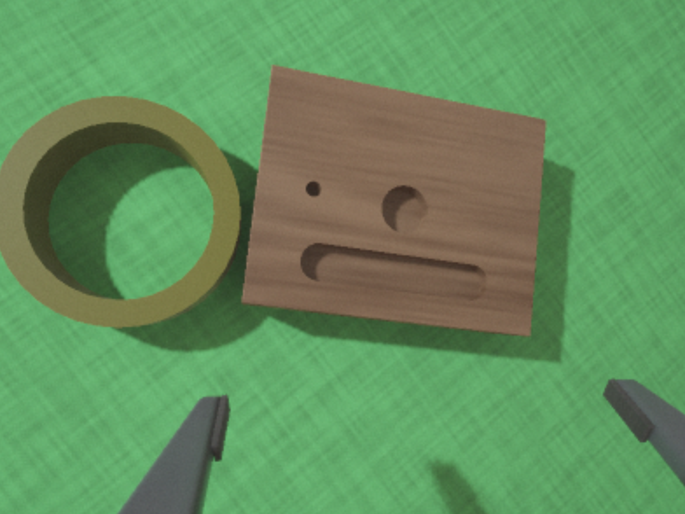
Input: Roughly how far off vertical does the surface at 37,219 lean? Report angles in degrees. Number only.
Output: 0
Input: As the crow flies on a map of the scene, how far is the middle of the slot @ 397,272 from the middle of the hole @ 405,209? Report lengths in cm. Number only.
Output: 2.9
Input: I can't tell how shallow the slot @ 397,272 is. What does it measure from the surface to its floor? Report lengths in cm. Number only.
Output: 0.7
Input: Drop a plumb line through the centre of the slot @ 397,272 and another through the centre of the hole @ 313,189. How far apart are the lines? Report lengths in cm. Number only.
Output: 5.2
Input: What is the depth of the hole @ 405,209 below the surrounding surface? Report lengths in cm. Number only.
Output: 0.8
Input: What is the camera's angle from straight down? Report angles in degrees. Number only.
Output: 14
